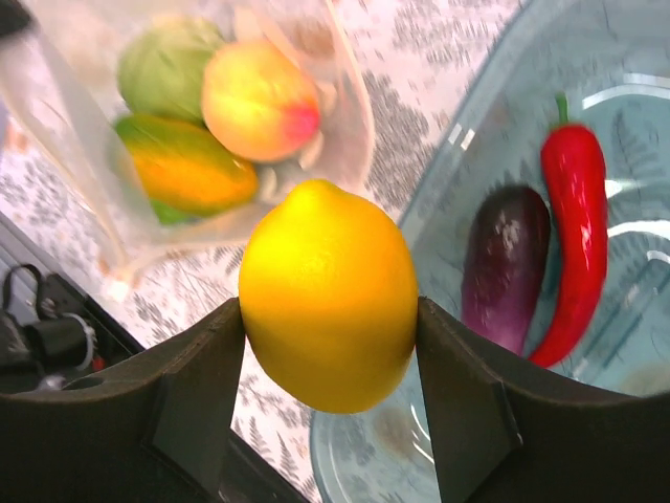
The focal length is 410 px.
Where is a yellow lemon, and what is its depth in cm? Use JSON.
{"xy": [327, 294], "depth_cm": 11.7}
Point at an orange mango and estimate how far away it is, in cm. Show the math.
Position in the image: (190, 169)
Edge pixels: (123, 144), (255, 193)
Apparent size = √((255 − 123)² + (193 − 144)²) = 141 px
Actual size ≈ 9.4 cm
Depth = focal length × actual size / apparent size = 410 × 9.4 / 141 = 27.3 cm
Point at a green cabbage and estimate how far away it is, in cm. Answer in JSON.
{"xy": [169, 65], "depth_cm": 28.8}
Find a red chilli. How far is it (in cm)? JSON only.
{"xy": [573, 220], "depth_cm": 22.4}
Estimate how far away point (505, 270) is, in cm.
23.6
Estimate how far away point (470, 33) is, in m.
0.28
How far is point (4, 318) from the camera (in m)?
0.40
